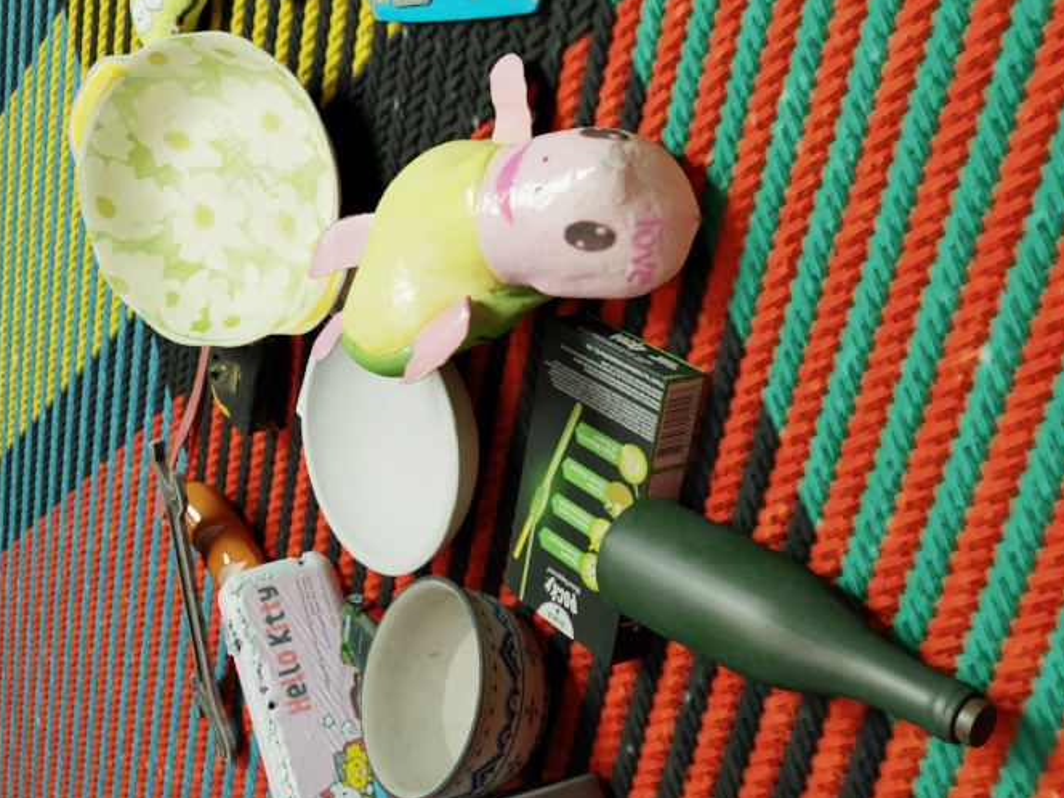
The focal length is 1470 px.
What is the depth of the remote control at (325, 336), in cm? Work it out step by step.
Edges: (352, 266), (301, 414)
True span across the view ≈ 9.6 cm
Span in the image = √((352 − 301)² + (414 − 266)²) = 157 px
Distance from the camera = focal length × true span / span in the image = 1470 × 9.6 / 157 = 89.9 cm
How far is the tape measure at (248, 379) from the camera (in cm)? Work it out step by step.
Edges: (250, 344), (249, 434)
True span across the view ≈ 6.0 cm
Span in the image = √((250 − 249)² + (434 − 344)²) = 90 px
Distance from the camera = focal length × true span / span in the image = 1470 × 6.0 / 90 = 98.0 cm
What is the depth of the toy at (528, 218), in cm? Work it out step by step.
Edges: (379, 374), (627, 131)
True span across the view ≈ 16.7 cm
Span in the image = √((627 − 379)² + (374 − 131)²) = 347 px
Distance from the camera = focal length × true span / span in the image = 1470 × 16.7 / 347 = 70.7 cm
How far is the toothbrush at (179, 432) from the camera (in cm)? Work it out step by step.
Edges: (205, 346), (157, 519)
True span across the view ≈ 13.1 cm
Span in the image = √((205 − 157)² + (519 − 346)²) = 180 px
Distance from the camera = focal length × true span / span in the image = 1470 × 13.1 / 180 = 107.0 cm
